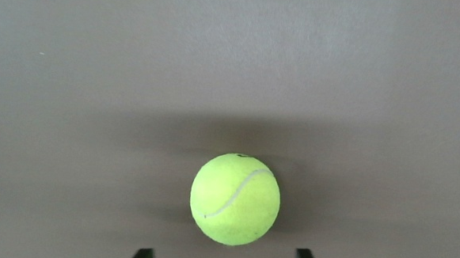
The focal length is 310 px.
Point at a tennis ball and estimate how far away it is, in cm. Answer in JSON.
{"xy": [235, 195], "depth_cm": 21.0}
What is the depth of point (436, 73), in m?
0.24
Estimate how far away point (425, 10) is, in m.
0.23
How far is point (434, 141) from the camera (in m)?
0.25
